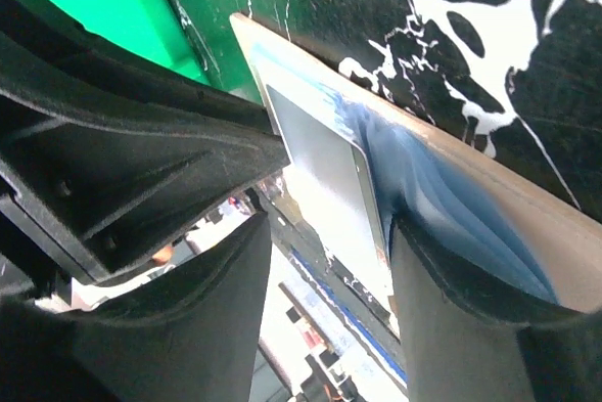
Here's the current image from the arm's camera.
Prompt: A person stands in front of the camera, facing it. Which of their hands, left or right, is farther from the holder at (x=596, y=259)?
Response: Right

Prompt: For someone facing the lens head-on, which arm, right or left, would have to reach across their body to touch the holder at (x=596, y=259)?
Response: Right

